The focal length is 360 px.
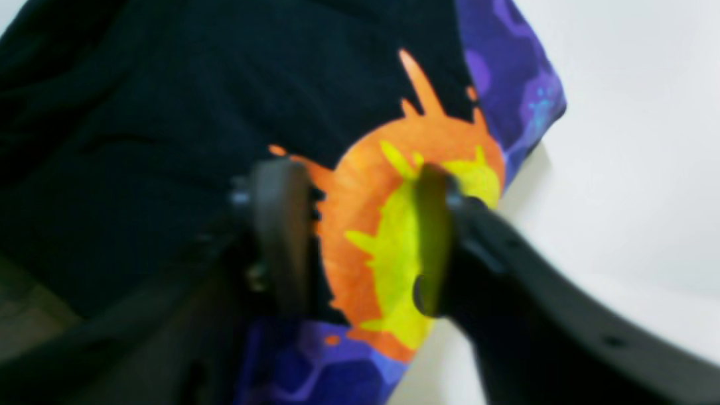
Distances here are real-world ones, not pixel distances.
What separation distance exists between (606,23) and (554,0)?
31 mm

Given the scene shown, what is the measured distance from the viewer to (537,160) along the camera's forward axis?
18.8cm

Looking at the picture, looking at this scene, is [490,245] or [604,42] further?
[604,42]

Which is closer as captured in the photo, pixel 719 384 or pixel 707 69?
pixel 719 384

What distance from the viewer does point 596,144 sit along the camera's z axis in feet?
0.621

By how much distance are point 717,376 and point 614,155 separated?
0.174 meters

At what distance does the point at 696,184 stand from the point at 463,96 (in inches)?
5.85

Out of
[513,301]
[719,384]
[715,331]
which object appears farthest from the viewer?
[715,331]

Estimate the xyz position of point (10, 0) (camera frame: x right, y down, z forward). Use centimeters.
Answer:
(-19.8, -11.4, 20.7)

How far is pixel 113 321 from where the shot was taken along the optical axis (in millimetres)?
60

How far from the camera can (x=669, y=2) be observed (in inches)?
7.91

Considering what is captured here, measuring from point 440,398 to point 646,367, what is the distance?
143 millimetres

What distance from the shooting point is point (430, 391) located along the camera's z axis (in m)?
0.171

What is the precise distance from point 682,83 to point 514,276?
0.673ft

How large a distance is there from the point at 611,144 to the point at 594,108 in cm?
2.1

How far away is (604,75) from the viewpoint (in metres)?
0.195

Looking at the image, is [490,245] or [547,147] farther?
[547,147]

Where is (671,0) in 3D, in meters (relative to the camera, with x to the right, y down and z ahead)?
(0.172, -0.111, 0.201)

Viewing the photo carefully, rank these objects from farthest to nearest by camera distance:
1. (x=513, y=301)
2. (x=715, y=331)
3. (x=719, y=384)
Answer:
(x=715, y=331) > (x=513, y=301) > (x=719, y=384)

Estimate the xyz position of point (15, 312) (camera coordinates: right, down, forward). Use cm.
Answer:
(-87.8, 28.1, 90.9)

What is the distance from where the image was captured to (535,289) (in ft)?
0.212

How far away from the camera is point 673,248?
0.181 m

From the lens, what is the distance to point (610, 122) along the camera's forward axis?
0.627ft
